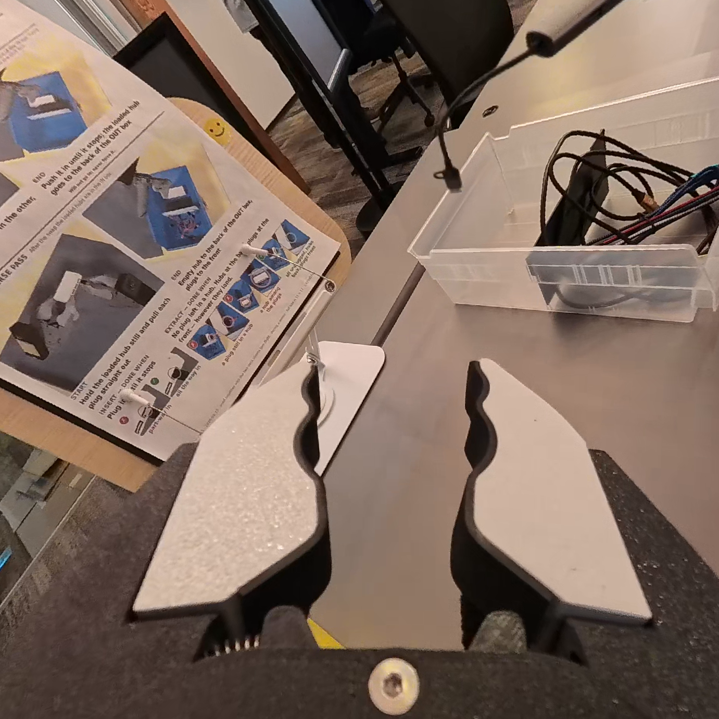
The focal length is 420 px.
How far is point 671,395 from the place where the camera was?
32.3 centimetres

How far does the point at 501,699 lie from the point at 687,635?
3.0 centimetres

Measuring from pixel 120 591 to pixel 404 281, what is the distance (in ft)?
1.991

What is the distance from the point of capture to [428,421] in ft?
1.491

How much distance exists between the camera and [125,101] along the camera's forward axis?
42.3cm

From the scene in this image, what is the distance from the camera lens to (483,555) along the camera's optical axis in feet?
0.213

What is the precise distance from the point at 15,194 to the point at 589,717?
479mm

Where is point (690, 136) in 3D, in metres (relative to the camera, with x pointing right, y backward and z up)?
(0.340, -0.410, 0.222)

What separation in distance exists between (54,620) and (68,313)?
0.378 m

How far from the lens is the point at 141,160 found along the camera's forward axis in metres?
0.418

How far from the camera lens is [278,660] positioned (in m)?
0.050

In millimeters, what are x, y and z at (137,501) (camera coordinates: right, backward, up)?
(-39, -80, -27)

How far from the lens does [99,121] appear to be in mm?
413

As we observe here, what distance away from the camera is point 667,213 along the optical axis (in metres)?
0.396

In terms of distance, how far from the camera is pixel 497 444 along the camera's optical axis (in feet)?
0.289

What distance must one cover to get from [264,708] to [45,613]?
1.48 inches

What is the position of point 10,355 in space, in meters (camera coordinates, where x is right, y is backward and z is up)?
(-0.265, -0.357, -0.001)
